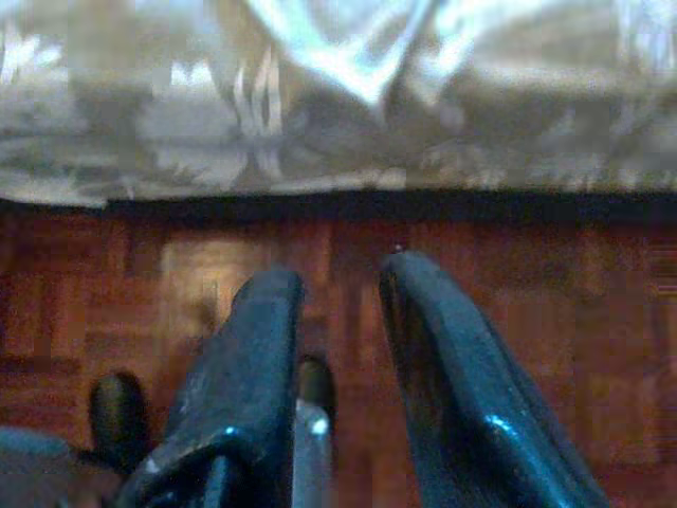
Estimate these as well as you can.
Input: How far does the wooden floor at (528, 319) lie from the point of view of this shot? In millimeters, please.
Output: 682 millimeters.
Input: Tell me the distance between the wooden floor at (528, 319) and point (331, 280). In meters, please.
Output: 0.324 meters.
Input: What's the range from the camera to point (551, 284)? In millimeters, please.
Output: 679 millimeters.
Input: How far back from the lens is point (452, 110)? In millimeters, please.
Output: 345 millimeters.
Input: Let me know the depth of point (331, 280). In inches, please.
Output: 27.1 inches.
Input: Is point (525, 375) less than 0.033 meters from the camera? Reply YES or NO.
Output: NO.
